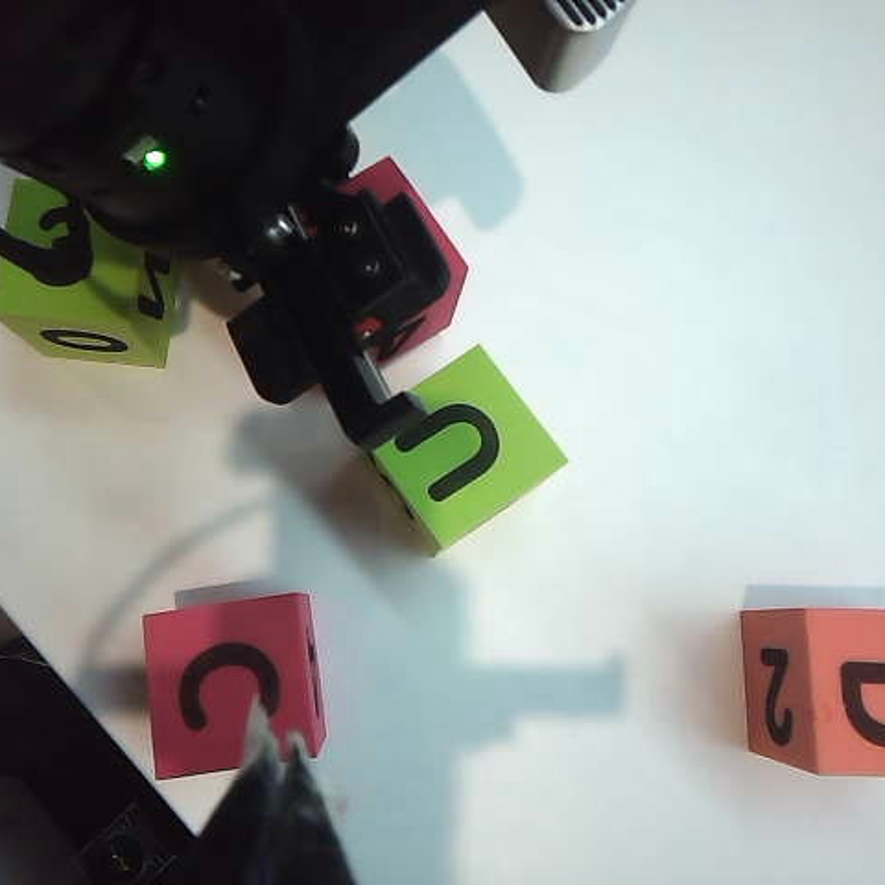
**Question:** A hand reaching in from which edge of the photo is less likely to knock the orange block at (839, 681), left or right?
**Answer:** left

**Question:** If you number the objects in this photo along a horizontal line so that the orange block at (839, 681) gets a larger number than the lime green cube at (480, 450), do you start counting from the left or right?
**Answer:** left

